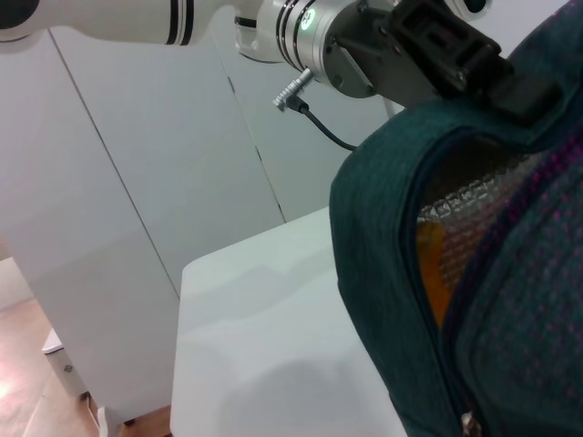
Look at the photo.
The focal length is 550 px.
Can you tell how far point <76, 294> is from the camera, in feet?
5.2 feet

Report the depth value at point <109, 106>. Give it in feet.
4.7 feet

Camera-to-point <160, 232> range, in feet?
5.1 feet

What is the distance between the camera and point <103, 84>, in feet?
4.7 feet

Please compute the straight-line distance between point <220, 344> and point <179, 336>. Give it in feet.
0.2 feet

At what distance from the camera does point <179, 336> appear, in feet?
1.9 feet

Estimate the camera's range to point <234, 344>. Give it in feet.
1.8 feet

